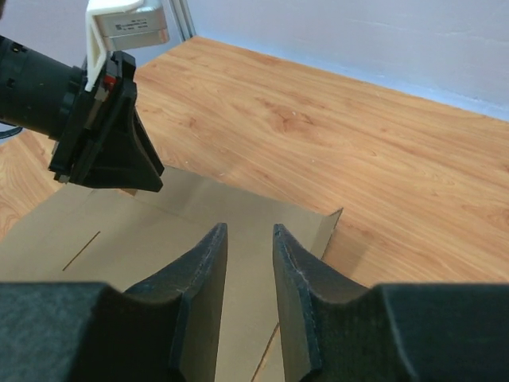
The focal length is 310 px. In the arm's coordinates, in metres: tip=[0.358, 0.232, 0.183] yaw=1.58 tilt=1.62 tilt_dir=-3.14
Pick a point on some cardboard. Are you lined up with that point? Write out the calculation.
Cardboard: pixel (110, 236)
Spot straight below the gripper: (271, 341)
Gap right in the picture ≈ -0.197 m
Gap up in the picture ≈ 0.131 m
Picture right, in the arm's axes = (cos(yaw), sin(yaw)) = (cos(1.58), sin(1.58)) = (-0.009, 1.000)
Picture up, in the arm's axes = (-sin(yaw), cos(yaw)) = (-1.000, -0.009)
Move = gap right × picture right + gap up × picture up = -0.197 × (-0.009, 1.000) + 0.131 × (-1.000, -0.009) = (-0.129, -0.198) m
Target = tip + move = (0.358, 0.232) + (-0.129, -0.198) = (0.229, 0.034) m
Length of the move = √((-0.129)² + (-0.198)²) = 0.236 m
Lined up (within 0.02 m)? 0.236 ≥ 0.02, so no
